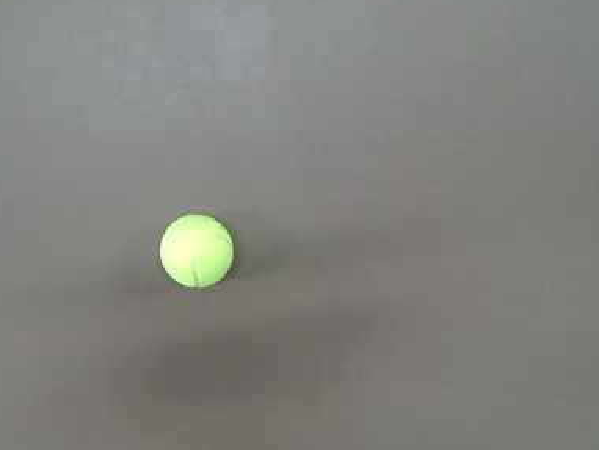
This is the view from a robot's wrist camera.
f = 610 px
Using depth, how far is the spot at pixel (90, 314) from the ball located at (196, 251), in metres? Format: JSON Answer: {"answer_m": 0.141}
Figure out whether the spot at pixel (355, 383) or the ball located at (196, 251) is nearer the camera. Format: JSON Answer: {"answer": "ball located at (196, 251)"}
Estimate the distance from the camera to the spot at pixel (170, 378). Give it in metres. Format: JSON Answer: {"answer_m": 0.593}
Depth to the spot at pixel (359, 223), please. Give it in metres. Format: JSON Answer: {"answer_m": 0.591}
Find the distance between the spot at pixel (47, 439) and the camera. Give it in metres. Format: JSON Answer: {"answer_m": 0.587}
